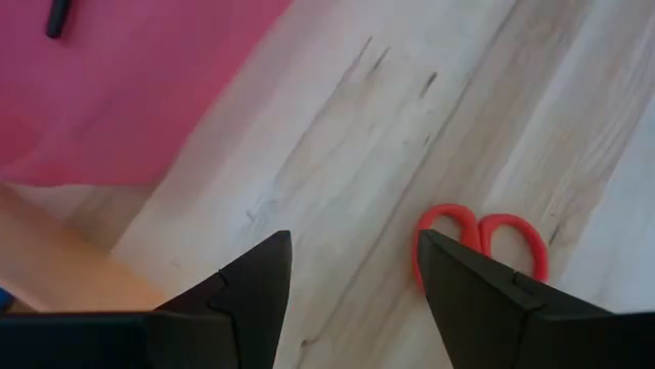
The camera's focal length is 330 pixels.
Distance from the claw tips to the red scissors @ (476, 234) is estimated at 6.4 centimeters.
